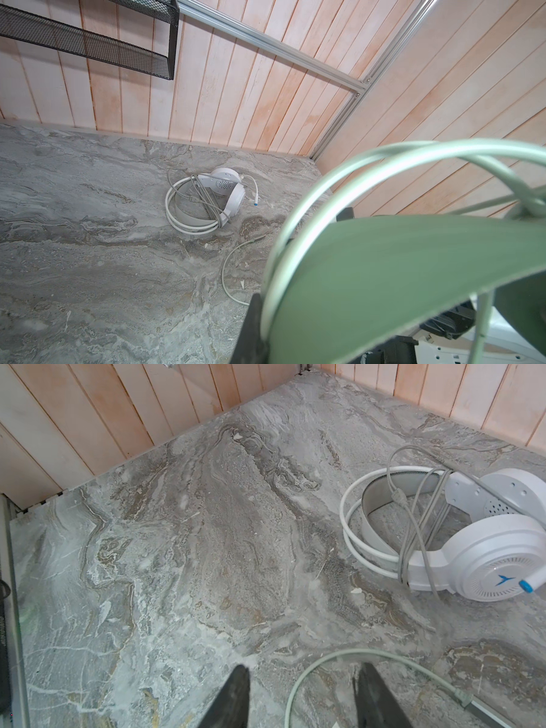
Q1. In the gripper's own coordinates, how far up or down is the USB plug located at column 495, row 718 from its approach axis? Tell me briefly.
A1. Roughly 6.5 inches down.

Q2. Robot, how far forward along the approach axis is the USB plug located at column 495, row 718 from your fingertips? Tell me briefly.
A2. Around 3.1 inches to go.

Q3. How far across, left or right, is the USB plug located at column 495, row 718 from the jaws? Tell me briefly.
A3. 6.6 inches right or so.

